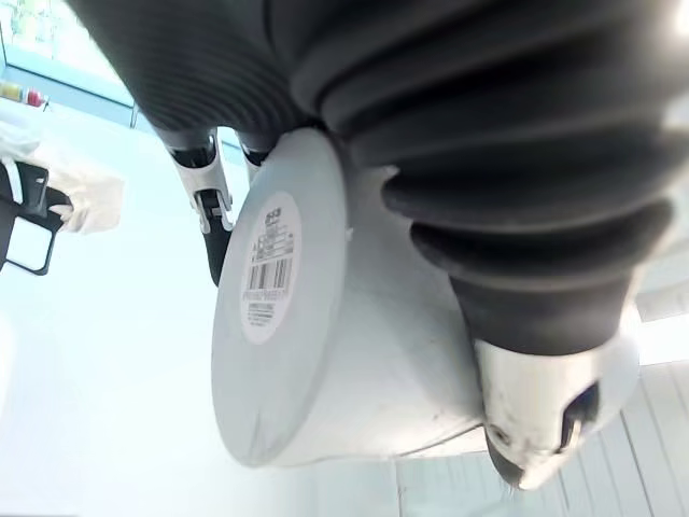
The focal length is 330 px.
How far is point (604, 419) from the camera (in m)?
0.08
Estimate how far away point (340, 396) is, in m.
0.07
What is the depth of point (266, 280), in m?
0.09
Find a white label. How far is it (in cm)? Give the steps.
Position in the image: (271, 264)
Edges: (255, 341), (286, 194)
Size in pixels = √((286 − 255)² + (341 − 194)²) = 150 px
True size ≈ 3.9 cm
Depth = focal length × true size ÷ size in pixels = 330 × 3.9 ÷ 150 = 8.6 cm
